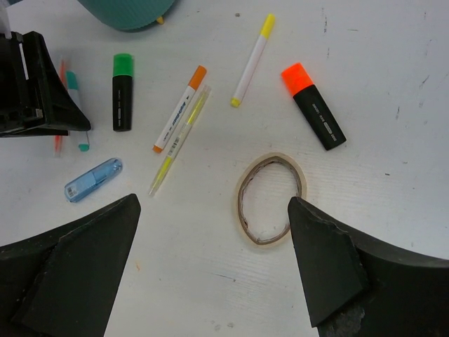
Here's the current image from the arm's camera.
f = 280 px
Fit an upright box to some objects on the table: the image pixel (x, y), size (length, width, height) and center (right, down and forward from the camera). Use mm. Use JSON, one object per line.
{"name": "orange black highlighter", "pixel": [306, 95], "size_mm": [104, 27, 16], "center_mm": [99, -69, 310]}
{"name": "green black highlighter", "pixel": [123, 74], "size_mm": [107, 25, 16], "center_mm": [-134, -101, 368]}

